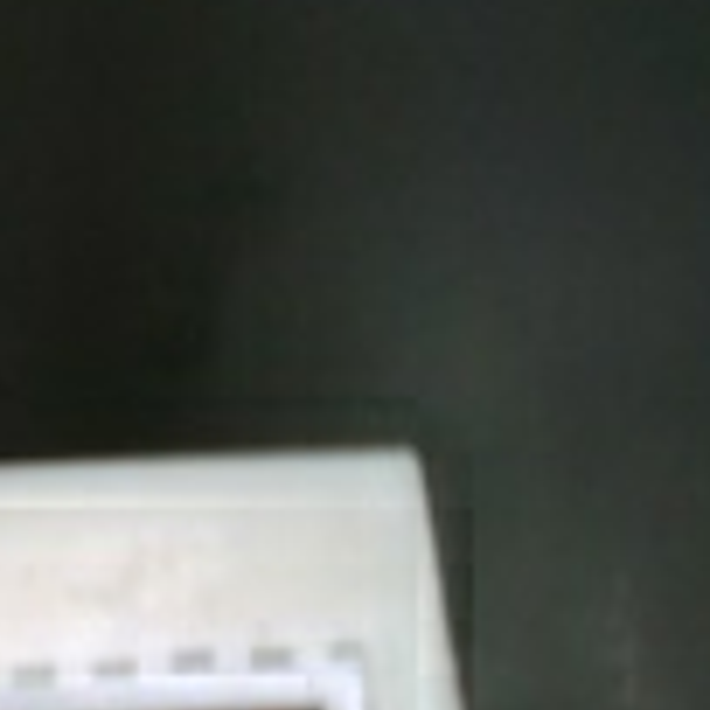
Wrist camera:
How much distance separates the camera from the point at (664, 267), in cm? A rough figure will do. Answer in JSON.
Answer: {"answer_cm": 14}
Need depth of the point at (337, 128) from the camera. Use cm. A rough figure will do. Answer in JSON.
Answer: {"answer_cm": 13}
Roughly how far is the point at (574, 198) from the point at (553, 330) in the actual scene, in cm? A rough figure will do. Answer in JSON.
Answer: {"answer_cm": 1}
